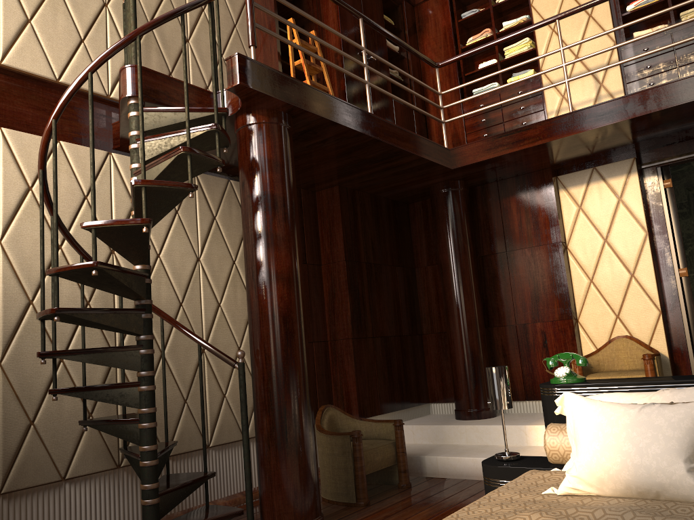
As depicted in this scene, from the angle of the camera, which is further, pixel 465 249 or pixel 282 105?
pixel 465 249

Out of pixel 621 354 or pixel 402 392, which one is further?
pixel 402 392

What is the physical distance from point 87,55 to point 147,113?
0.82 metres

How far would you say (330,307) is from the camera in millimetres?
4753

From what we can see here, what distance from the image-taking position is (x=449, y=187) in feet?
16.3

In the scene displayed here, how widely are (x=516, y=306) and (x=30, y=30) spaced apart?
3.87 metres

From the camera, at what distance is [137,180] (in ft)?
8.23

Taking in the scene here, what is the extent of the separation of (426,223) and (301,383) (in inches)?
110

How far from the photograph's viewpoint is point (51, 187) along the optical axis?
3159 millimetres

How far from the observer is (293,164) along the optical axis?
3.32m

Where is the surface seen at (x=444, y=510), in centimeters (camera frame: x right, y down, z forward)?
(52, 134, 321)

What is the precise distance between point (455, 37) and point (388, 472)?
4216mm

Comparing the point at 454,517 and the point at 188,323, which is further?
the point at 188,323

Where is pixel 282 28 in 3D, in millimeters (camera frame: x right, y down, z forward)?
(-538, -1930, 4996)

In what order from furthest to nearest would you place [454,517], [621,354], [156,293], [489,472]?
[621,354] > [156,293] > [489,472] > [454,517]

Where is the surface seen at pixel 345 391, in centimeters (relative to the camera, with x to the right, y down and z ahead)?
(-1, 101, 460)

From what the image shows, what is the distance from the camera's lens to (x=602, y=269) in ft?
15.1

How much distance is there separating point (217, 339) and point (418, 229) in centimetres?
238

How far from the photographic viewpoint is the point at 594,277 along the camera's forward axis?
465 cm

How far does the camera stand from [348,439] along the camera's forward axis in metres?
3.52

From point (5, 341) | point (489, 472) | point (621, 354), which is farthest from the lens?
point (621, 354)

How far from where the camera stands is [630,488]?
171cm

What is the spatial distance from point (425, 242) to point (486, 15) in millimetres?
2220
